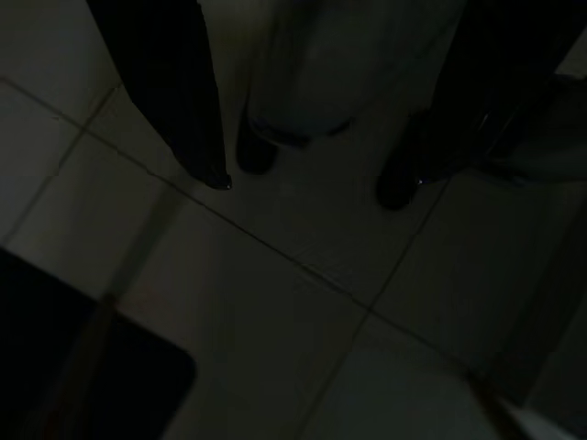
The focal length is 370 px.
estimated depth of the point at (386, 282) - 69 centimeters
deeper object, the point at (197, 376) vs the point at (200, 153) - the point at (197, 376)
distance the point at (200, 153) to the point at (386, 282) - 64 centimeters
the point at (257, 248) depth value - 66 centimeters
depth to the point at (48, 111) - 64 centimeters
camera-to-point at (74, 136) distance - 64 centimeters
